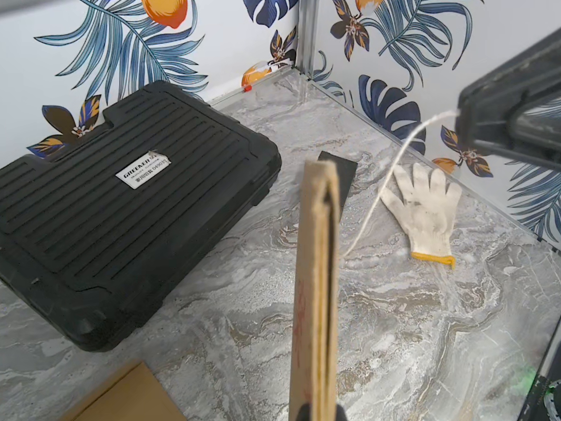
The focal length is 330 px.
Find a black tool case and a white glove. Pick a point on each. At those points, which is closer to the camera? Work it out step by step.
Black tool case: pixel (90, 246), depth: about 38.5 cm
White glove: pixel (424, 216), depth: about 58.0 cm
Depths: 38.5 < 58.0
Closer to the camera: black tool case
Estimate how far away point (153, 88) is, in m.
0.57
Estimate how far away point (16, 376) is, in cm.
37.1
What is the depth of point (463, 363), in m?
0.45
